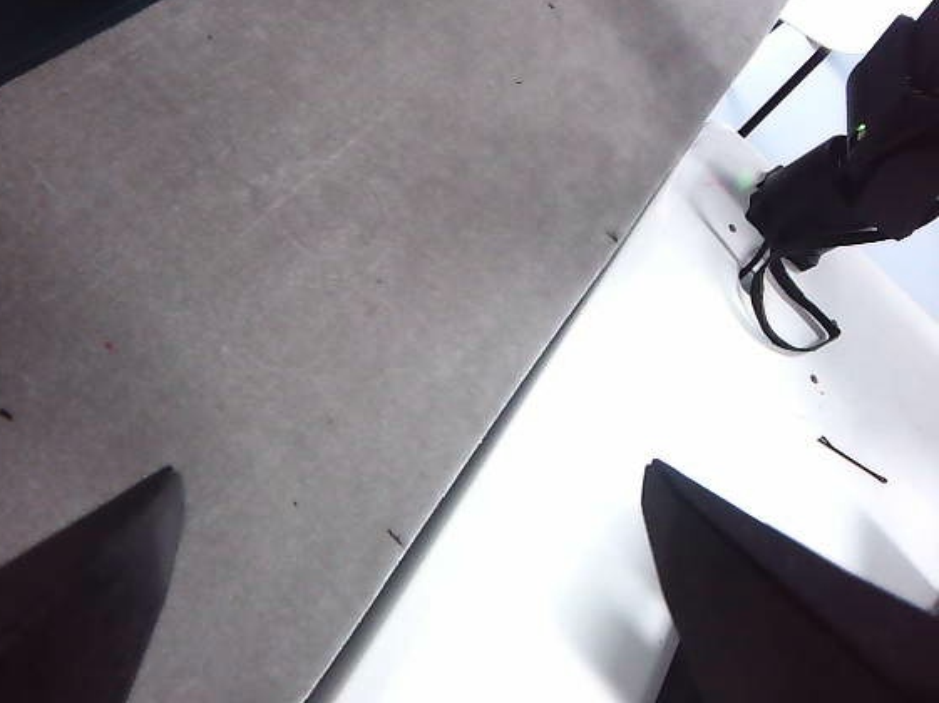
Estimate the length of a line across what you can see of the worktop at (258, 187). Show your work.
Real span: about 25.7 cm
Endpoints: (65, 53), (524, 372)
Apparent span = sqrt((524 - 65)^2 + (372 - 53)^2) = 559 px
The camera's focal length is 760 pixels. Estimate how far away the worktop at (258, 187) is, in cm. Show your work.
Distance from the camera = focal length * real span / apparent span = 760 * 25.7 / 559 = 34.9 cm
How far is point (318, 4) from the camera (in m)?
0.41
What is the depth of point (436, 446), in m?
0.35
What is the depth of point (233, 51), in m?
0.37
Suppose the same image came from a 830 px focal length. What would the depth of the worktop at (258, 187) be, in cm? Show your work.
Distance from the camera = focal length * real span / apparent span = 830 * 25.7 / 559 = 38.2 cm
